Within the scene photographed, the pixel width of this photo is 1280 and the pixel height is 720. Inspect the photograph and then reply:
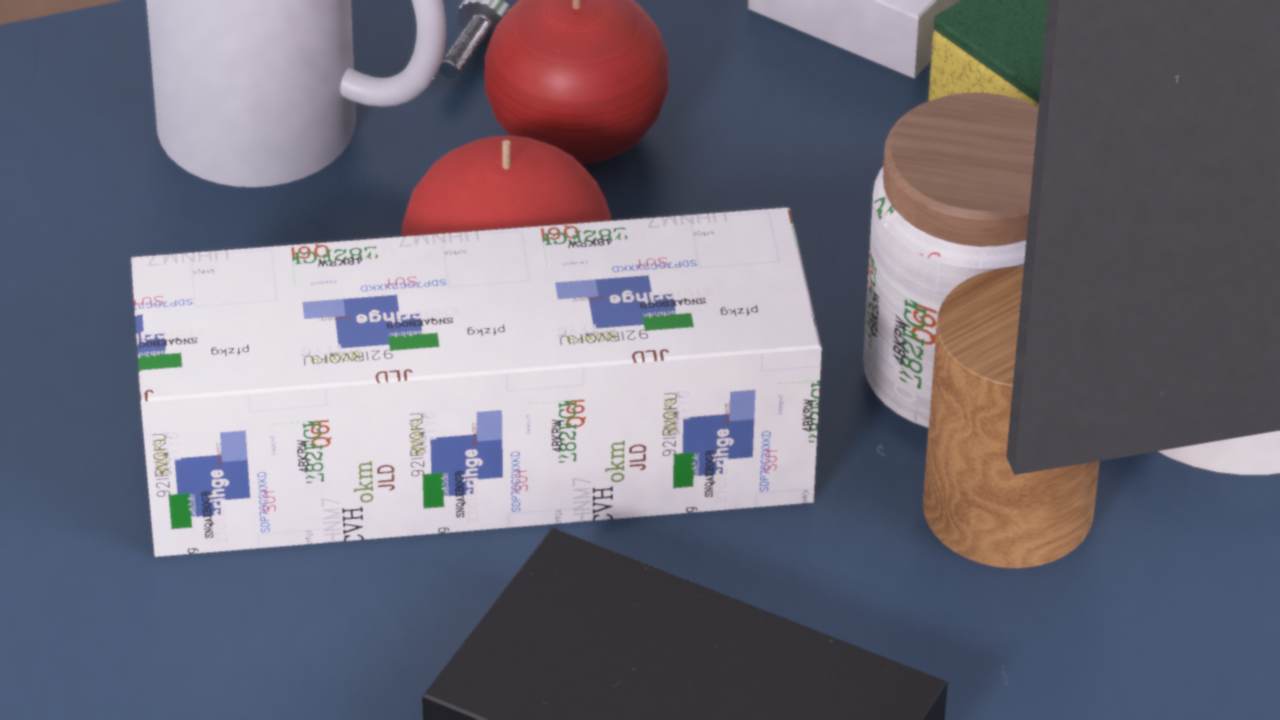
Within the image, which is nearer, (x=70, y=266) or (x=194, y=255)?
(x=194, y=255)

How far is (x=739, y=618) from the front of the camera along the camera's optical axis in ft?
4.537

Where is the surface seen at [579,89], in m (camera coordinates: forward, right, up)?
(1.539, -0.020, 0.091)

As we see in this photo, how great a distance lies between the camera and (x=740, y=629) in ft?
4.526

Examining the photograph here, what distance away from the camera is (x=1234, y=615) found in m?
1.427

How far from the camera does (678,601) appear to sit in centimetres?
138.8

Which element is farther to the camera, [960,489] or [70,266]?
[70,266]

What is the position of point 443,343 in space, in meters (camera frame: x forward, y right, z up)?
(1.412, -0.061, 0.005)

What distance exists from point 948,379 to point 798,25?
10.38 inches

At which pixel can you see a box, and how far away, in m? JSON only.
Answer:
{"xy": [476, 380], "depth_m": 1.404}

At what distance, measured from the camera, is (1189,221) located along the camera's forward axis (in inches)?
50.70

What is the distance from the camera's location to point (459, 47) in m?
1.604

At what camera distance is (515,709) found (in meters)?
1.355

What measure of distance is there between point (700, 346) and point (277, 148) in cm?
21.6

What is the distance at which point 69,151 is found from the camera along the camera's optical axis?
1582 mm

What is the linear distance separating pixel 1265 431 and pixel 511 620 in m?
0.234

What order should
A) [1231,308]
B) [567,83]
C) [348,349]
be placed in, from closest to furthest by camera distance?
[1231,308] → [348,349] → [567,83]

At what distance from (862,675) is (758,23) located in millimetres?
346
